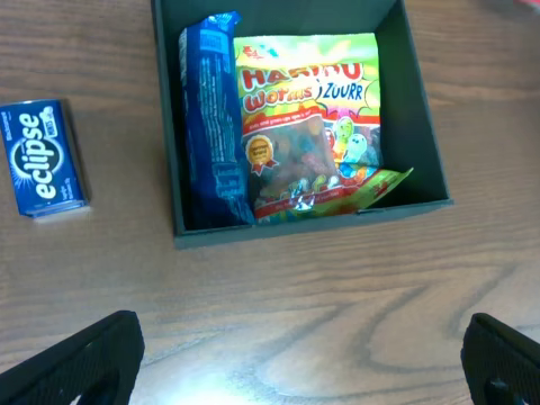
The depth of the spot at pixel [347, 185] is 305 millimetres.
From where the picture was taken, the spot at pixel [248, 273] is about 300 millimetres away.
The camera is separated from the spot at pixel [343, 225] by 309 millimetres.
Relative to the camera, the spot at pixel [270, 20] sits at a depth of 308 millimetres.
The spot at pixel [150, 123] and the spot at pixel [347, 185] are 171 millimetres apart.
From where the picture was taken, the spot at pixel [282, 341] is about 295 millimetres away.
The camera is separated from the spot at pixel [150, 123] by 308 millimetres.
